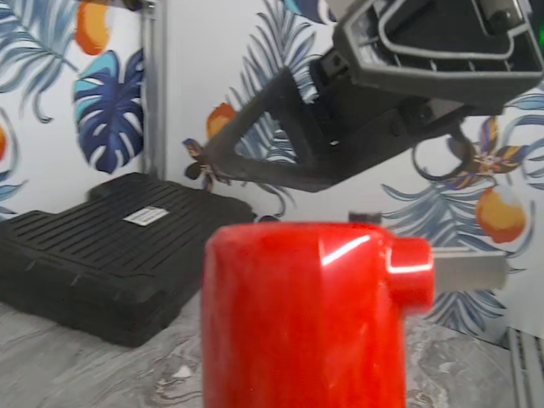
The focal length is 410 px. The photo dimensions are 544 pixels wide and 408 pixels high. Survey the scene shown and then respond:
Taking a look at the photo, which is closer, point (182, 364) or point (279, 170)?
point (279, 170)

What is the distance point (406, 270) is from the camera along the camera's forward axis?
2.57 inches

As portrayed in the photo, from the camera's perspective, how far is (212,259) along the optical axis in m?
0.068

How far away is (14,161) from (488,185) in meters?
0.686

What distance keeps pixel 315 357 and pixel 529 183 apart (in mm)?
641

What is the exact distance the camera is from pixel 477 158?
23.67 inches

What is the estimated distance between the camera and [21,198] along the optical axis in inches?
25.03

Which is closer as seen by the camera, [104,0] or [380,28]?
[380,28]

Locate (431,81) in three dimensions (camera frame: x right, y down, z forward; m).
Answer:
(0.056, -0.040, 0.143)

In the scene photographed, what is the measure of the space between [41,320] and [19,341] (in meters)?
0.040

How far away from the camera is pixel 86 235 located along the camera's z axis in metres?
0.591

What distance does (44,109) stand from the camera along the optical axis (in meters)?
0.642

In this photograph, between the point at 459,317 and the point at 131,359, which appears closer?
the point at 131,359

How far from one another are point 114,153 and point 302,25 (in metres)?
0.382

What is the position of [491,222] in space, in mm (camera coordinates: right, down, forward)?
(344, 28, 613)

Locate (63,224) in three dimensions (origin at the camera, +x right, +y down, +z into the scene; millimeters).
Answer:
(-292, 31, 614)

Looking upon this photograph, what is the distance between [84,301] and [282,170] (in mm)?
410

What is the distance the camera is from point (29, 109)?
624mm

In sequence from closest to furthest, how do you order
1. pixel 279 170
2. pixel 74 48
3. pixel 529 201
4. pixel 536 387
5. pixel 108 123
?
pixel 279 170, pixel 536 387, pixel 529 201, pixel 74 48, pixel 108 123

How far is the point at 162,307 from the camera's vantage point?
521 millimetres

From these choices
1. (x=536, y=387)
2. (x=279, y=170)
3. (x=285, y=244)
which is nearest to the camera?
(x=285, y=244)

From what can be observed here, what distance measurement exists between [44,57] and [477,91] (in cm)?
63.0

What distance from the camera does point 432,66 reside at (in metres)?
0.146
